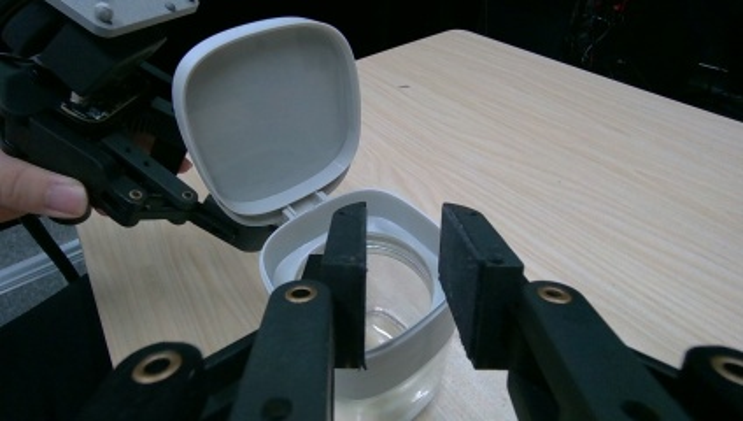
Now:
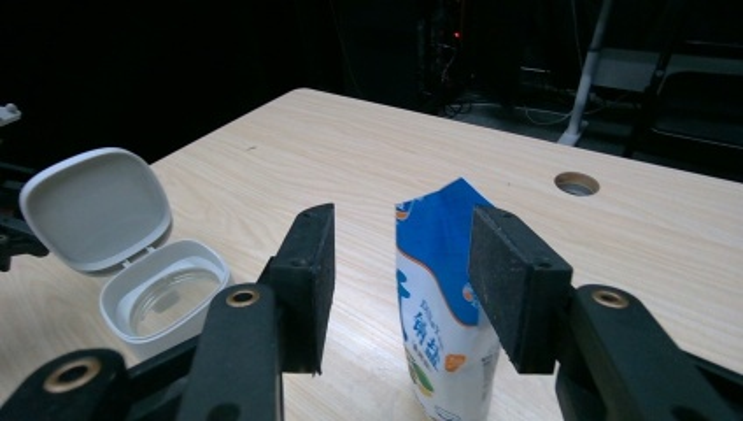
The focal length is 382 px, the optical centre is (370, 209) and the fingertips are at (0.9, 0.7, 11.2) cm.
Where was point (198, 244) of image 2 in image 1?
[397, 201]
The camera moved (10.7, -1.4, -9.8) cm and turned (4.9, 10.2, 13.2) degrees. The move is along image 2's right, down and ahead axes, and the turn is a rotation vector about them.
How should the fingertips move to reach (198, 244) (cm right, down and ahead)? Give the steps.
In image 1: (397, 201)
Lens distortion: small
Without the rotation = (397, 201) rotated by (-4.9, -10.2, -13.2) degrees = (331, 235)
Disparity in x = 331 - 198 = 133 px
Pixels from centre = 331 - 370 = -39 px
Depth = (focal length * move right - pixels from centre * move ahead) / disparity = (382 * 10.7 - (-39) * (-9.8)) / 133 = (4087.4 - 382.2) / 133 = 3705.2 / 133 = 27.9 cm
Right of the camera = (x - centre x) * depth / focal length = (198 - 370) * 27.9 / 382 = -12.6 cm
Down from the camera = (y - centre y) * depth / focal length = (244 - 209) * 27.9 / 382 = 2.6 cm
From the fingertips = (right, down, depth) - fingertips = (-12.6, 2.6, 27.9) - (0.9, 0.7, 11.2) = (-13.5, 1.9, 16.7) cm
Is that point where the fingertips would close? no
